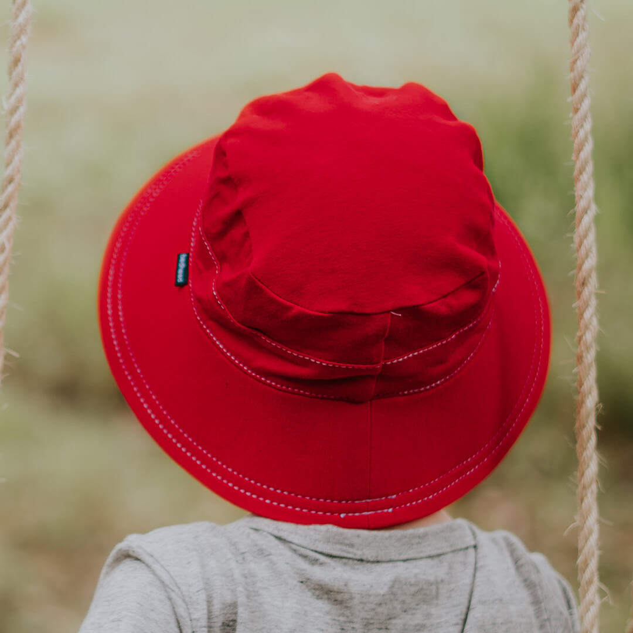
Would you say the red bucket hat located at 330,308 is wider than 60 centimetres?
nope
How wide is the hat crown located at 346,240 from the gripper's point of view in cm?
16.8
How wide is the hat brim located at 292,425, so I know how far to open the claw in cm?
25.8
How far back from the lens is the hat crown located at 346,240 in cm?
63.5
